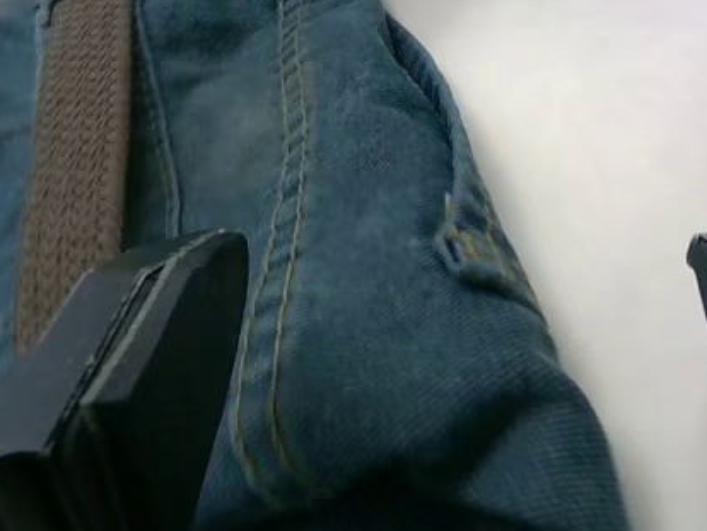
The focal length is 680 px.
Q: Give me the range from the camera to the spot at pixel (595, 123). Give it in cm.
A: 13.6 cm.
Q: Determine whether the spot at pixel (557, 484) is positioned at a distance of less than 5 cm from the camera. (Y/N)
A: N.
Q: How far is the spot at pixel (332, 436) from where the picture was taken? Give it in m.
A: 0.102 m.
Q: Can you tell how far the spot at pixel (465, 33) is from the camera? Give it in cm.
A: 16.7 cm.
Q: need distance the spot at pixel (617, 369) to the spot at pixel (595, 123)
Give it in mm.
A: 59 mm.
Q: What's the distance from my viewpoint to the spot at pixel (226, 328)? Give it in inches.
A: 3.4 in.
